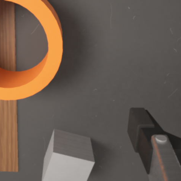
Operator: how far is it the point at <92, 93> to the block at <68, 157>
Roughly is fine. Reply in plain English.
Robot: It comes to 8 centimetres.
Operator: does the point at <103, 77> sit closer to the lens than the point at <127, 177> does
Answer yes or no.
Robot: Yes.
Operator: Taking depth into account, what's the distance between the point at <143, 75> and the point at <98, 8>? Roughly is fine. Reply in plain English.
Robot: Approximately 9 centimetres.
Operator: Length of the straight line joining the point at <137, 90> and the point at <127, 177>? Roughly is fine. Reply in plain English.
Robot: roughly 13 centimetres
